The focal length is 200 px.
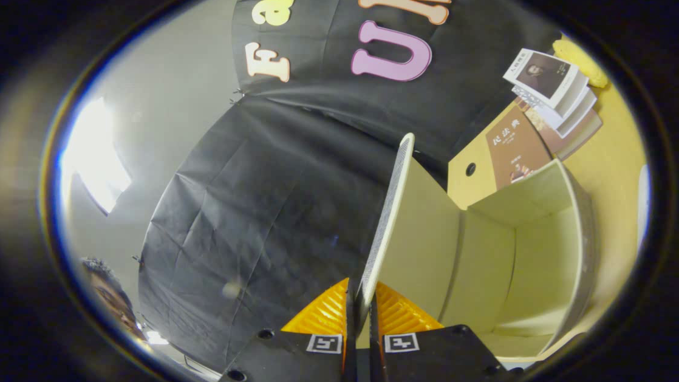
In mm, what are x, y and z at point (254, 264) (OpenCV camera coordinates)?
(-349, 327, 699)

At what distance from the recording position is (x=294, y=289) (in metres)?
0.67

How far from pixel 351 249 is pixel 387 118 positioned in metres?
0.72

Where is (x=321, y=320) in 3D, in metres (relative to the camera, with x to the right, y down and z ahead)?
(-0.012, 0.076, 0.081)

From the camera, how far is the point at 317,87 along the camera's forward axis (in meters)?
0.92

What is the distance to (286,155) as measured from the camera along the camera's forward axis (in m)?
0.94

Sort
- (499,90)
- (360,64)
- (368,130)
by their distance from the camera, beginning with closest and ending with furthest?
(499,90) < (360,64) < (368,130)

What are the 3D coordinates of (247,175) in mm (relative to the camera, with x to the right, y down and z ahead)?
(-437, -87, 874)

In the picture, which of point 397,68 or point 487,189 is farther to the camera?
point 397,68

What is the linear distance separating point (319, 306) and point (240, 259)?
0.76 metres

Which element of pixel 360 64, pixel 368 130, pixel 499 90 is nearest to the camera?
pixel 499 90

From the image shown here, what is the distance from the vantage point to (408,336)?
57 mm

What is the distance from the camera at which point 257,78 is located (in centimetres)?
99.5

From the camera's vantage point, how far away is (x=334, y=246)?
29.68 inches

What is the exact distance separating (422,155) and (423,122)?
0.22 meters

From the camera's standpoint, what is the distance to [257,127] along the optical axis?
1023 millimetres

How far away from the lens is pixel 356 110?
0.96m

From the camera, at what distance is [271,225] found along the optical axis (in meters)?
0.78

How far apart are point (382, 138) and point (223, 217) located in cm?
86.8

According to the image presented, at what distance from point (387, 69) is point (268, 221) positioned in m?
0.89

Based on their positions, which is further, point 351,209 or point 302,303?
point 351,209

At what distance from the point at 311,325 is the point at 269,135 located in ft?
3.52

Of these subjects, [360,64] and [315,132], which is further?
[315,132]
